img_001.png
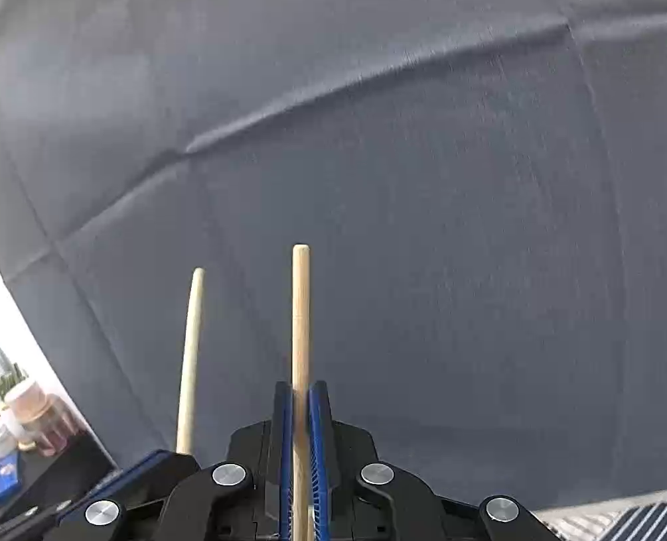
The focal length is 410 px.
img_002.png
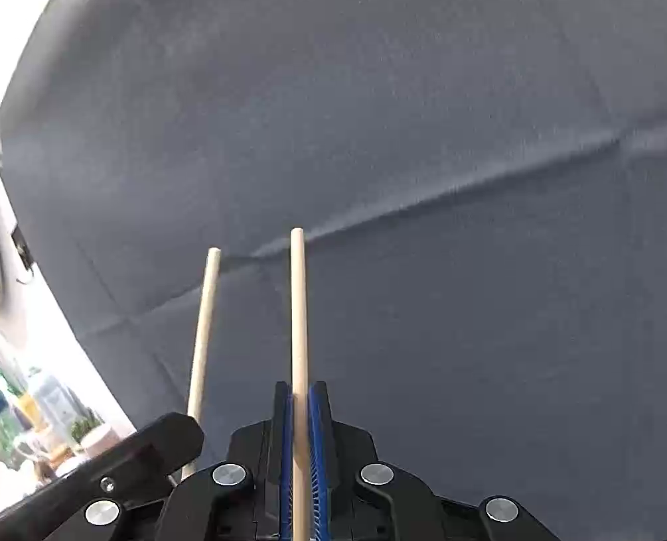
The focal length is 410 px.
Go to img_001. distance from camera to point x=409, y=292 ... 20.8 centimetres
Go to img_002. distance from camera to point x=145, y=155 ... 26.0 centimetres
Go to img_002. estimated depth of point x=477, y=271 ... 19.0 centimetres
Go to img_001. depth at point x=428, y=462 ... 25.6 centimetres
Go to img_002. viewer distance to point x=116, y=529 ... 5.6 centimetres
